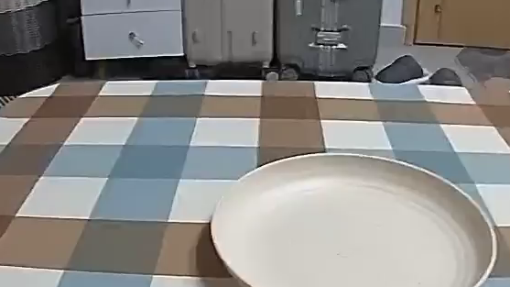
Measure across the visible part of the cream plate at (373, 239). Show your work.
Actual size: about 19.7 cm
Edges: (212, 218), (493, 259)
Size in the image = sqrt((493 - 212)^2 + (259 - 218)^2) = 284 px
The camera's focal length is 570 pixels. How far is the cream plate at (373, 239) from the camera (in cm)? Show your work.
Distance = focal length * actual size / size in the image = 570 * 19.7 / 284 = 39.5 cm
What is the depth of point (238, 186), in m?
0.43
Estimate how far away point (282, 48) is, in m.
1.86
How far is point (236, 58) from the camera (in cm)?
187.6
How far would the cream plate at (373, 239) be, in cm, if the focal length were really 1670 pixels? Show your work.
Distance = focal length * actual size / size in the image = 1670 * 19.7 / 284 = 115.8 cm
